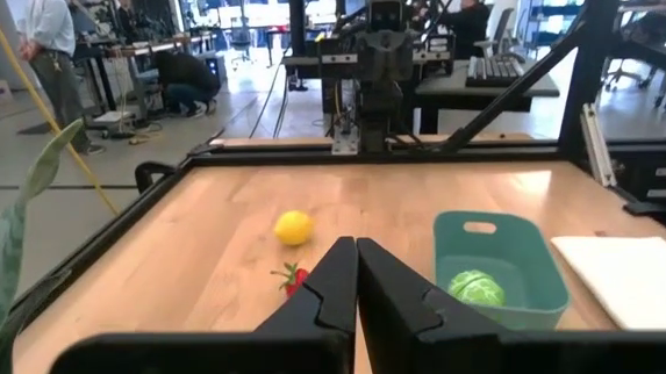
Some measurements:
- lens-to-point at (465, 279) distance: 34.3 centimetres.
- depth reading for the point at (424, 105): 105.1 centimetres.
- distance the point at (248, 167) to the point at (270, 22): 410.5 centimetres.
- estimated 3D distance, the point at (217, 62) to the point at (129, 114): 131.7 centimetres.
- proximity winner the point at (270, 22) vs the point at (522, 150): The point at (522, 150).
